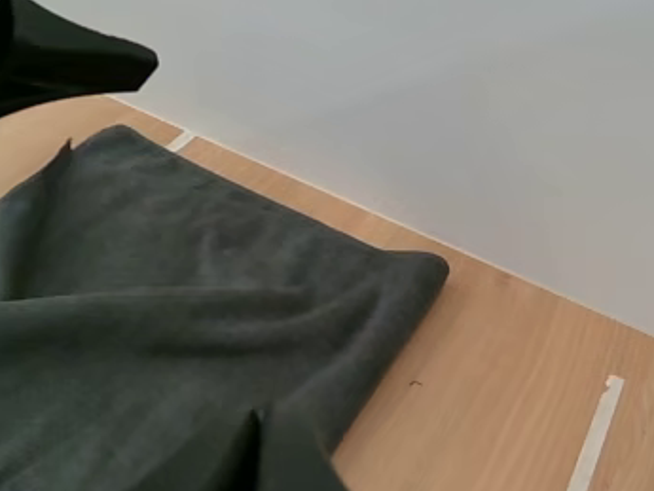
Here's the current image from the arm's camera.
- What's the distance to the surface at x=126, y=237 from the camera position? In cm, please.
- Roughly 61 cm from the viewpoint.
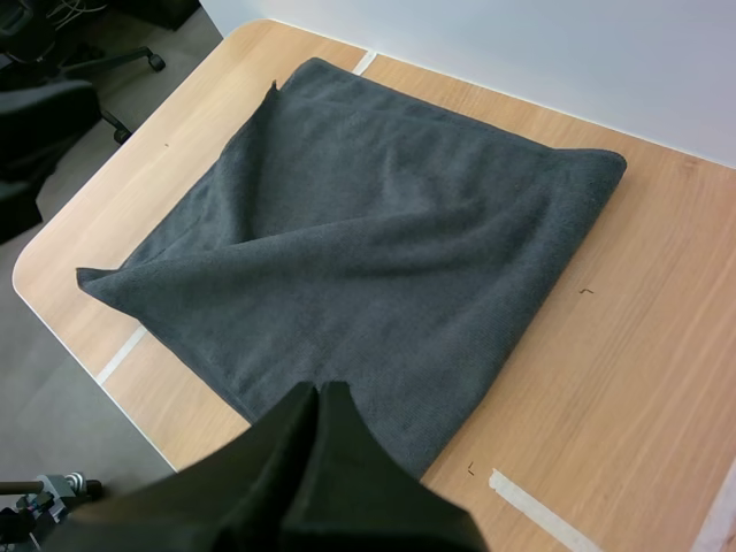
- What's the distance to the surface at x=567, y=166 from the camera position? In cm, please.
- Roughly 37 cm from the viewpoint.
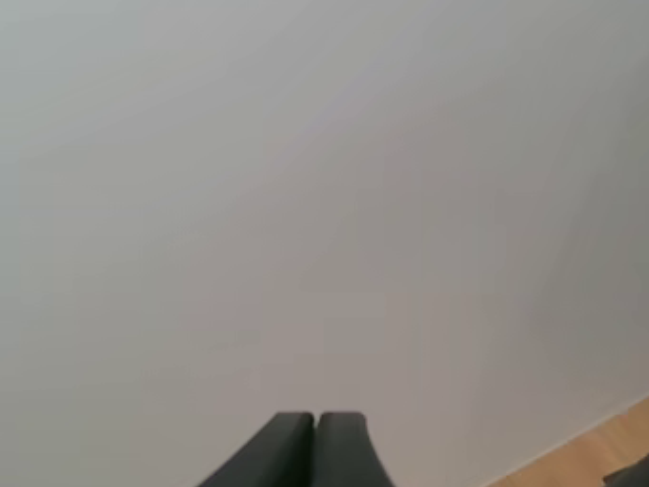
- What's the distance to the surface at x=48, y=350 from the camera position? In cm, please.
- Roughly 55 cm from the viewpoint.
